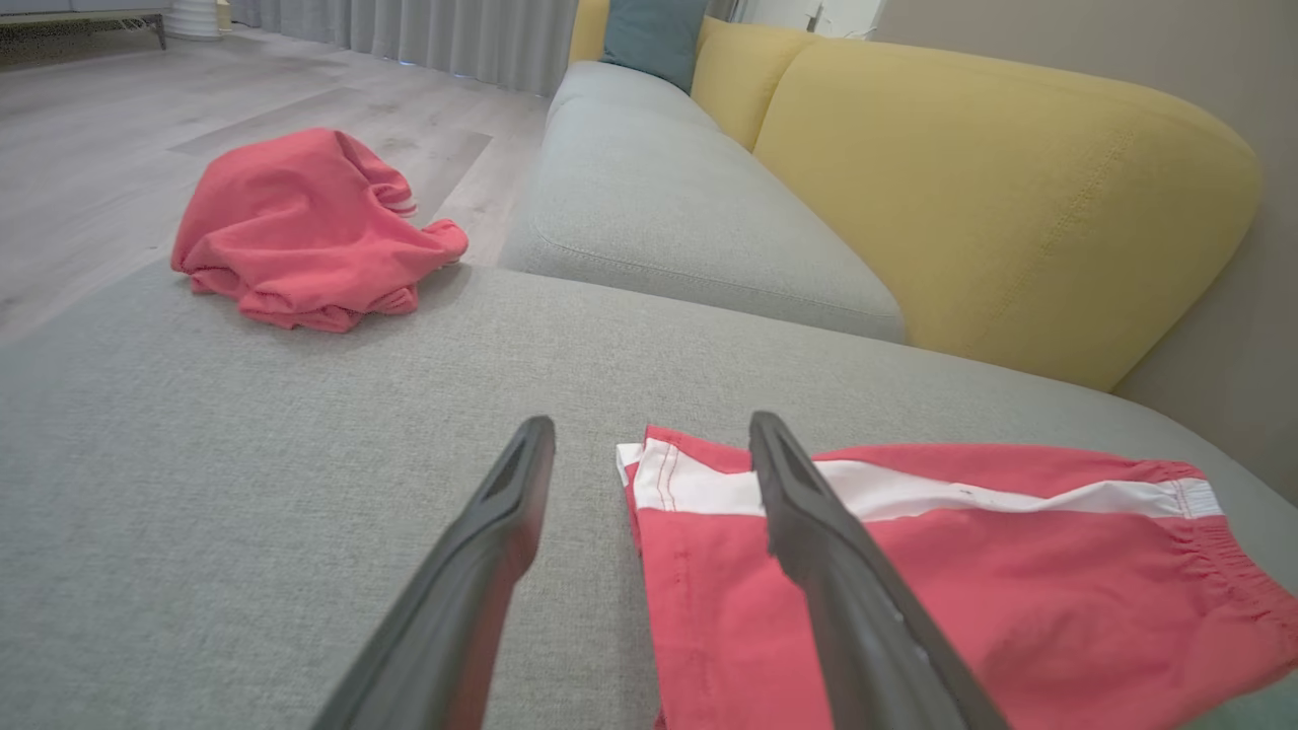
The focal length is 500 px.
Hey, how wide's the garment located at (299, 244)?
146 mm
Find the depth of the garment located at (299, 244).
293 mm
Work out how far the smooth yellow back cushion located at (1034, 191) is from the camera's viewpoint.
585 mm
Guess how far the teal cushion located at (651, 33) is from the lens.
2301 mm
